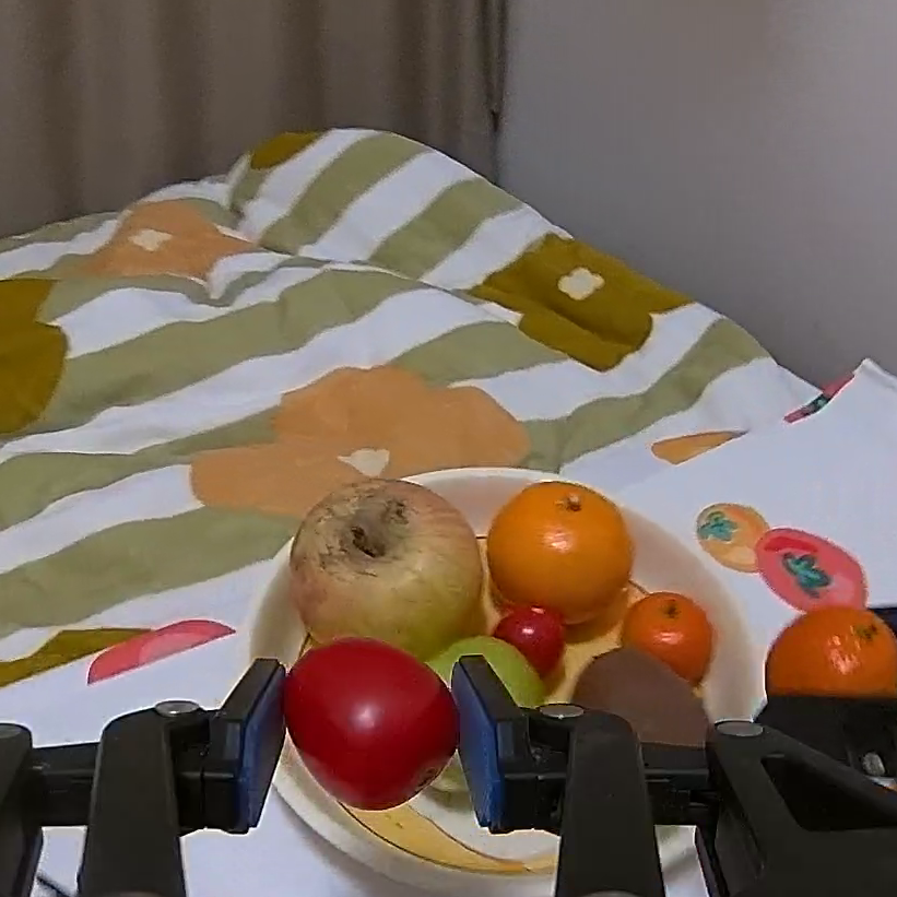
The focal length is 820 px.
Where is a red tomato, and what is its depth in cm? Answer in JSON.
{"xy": [367, 715], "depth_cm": 13.2}
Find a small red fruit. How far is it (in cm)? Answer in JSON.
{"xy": [531, 630], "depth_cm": 29.2}
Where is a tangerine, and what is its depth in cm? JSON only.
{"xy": [555, 542], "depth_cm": 30.9}
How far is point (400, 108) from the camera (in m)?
1.346
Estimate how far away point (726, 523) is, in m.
0.385
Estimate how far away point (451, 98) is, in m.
1.328
